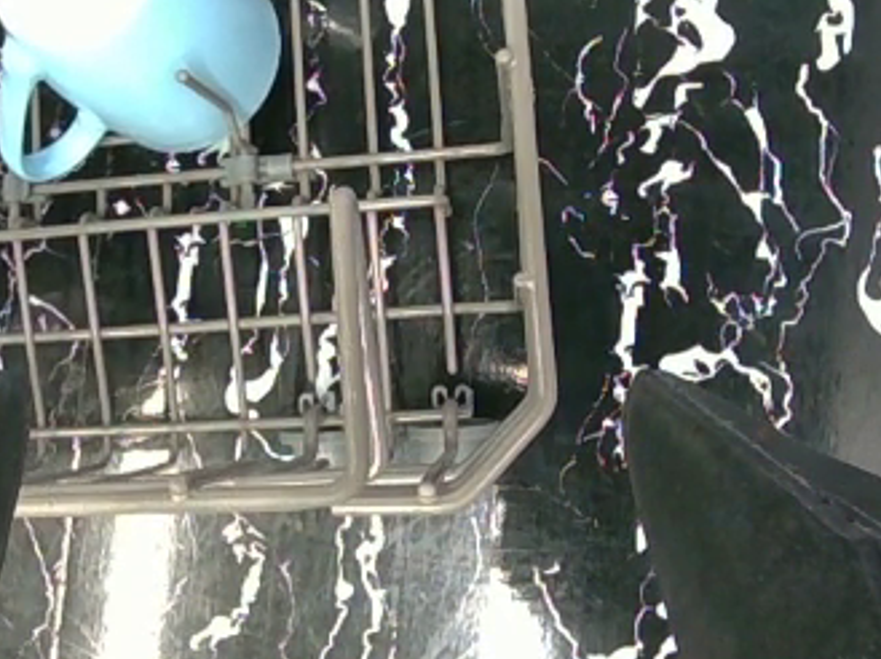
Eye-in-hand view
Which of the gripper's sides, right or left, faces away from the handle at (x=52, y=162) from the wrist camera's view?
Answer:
right
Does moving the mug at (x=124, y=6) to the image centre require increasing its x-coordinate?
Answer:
yes
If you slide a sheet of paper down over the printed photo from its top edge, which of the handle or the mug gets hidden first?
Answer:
the mug
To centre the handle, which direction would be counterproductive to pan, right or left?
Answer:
right
